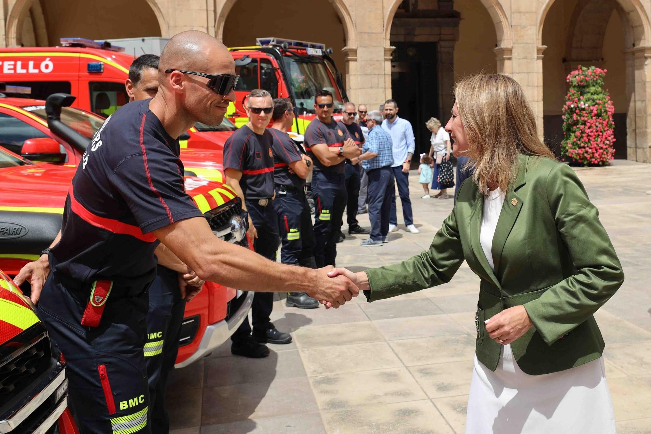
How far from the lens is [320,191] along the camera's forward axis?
7859 millimetres

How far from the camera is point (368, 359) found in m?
5.30

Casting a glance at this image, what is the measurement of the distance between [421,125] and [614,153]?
632cm

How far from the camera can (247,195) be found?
584 cm

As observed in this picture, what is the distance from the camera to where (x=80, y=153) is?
6.32 meters

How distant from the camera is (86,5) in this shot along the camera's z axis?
2072 cm

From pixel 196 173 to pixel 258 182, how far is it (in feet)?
2.93

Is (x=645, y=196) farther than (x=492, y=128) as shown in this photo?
Yes

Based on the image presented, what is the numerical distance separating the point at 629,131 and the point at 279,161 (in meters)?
17.8

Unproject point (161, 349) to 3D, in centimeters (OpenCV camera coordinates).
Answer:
(-77, 62, 334)

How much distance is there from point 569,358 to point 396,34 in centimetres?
2092

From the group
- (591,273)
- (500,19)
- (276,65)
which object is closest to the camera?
(591,273)

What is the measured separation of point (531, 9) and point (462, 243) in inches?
755

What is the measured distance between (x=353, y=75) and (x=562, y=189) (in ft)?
56.3

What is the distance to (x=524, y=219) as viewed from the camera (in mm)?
2412

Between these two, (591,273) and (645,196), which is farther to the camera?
(645,196)

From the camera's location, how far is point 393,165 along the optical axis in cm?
1077

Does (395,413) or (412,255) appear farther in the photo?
(412,255)

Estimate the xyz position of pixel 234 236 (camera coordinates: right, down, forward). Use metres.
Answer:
(-0.59, 0.12, 4.59)

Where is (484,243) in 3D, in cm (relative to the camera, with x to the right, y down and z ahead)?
(57, 10, 255)

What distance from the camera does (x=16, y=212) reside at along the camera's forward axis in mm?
3641

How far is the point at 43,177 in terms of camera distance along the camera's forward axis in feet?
14.5

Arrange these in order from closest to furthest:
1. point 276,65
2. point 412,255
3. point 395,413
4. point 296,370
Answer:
point 395,413
point 296,370
point 412,255
point 276,65
